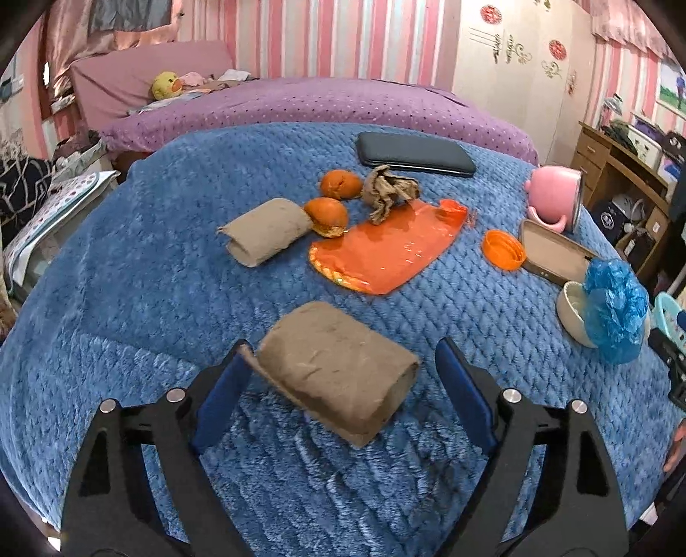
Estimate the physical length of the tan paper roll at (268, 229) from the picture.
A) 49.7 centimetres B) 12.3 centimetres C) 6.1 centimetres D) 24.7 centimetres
C
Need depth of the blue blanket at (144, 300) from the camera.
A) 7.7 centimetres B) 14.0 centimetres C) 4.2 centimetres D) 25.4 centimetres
B
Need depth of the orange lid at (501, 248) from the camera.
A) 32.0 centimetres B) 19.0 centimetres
B
